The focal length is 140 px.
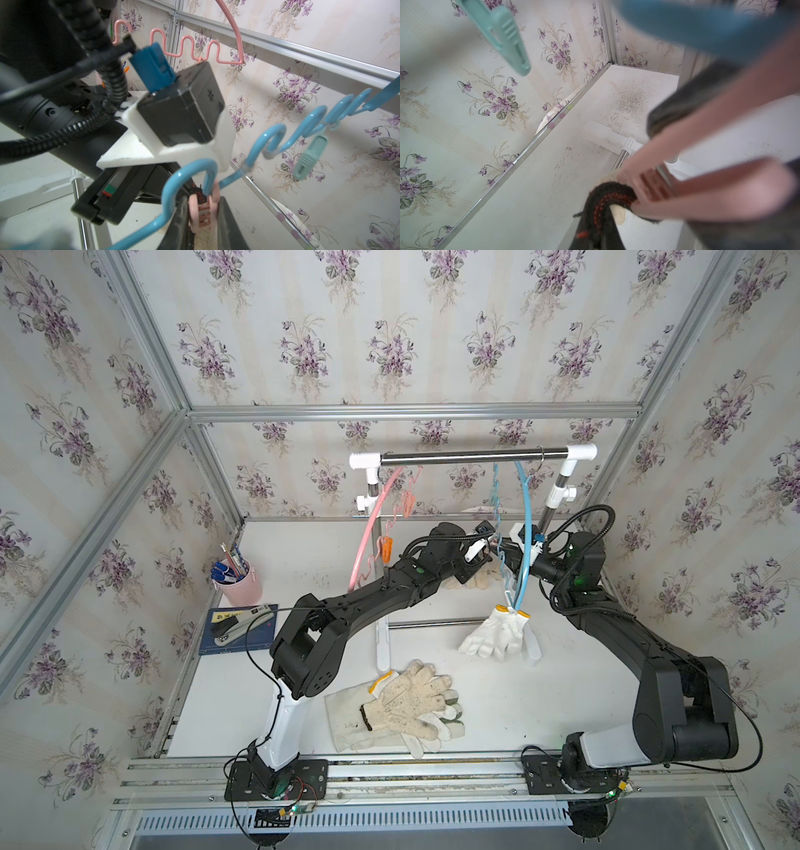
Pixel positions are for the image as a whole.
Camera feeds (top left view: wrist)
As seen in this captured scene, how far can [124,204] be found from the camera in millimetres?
96

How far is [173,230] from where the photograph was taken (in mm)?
66

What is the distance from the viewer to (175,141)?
0.070 metres

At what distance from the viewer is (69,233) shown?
0.840ft

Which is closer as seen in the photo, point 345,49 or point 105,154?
point 105,154

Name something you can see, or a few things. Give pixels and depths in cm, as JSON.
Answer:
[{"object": "pink clip", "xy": [202, 210], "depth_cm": 8.3}]

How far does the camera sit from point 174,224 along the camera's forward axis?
0.235 feet

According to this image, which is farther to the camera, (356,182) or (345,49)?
(356,182)

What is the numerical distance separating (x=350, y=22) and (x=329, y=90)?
0.458 ft

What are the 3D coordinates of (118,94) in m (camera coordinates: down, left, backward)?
(-0.015, 0.044, -0.075)

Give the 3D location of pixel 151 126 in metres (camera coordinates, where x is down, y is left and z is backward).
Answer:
(0.001, 0.024, -0.068)

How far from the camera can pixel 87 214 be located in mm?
85

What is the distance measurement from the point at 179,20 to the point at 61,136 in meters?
0.793

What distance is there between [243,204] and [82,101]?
0.441 meters

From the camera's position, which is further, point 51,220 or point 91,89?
point 51,220

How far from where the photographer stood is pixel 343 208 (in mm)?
361

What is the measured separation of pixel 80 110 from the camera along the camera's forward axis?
11.3 centimetres

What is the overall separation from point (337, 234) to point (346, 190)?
0.118 metres
